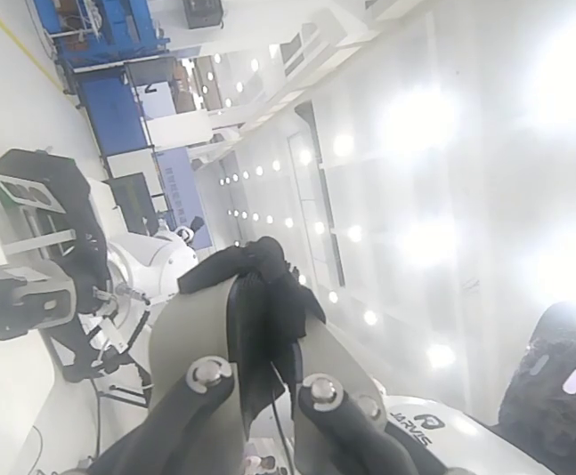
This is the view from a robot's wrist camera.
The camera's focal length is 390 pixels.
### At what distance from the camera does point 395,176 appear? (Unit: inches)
About 181.6 in.

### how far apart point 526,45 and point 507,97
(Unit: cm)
About 31.3 cm.

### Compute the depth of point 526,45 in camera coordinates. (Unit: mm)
About 2762 mm.

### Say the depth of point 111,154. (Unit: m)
About 5.715 m.

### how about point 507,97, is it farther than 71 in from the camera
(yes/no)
Yes.

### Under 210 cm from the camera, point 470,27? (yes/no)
No.

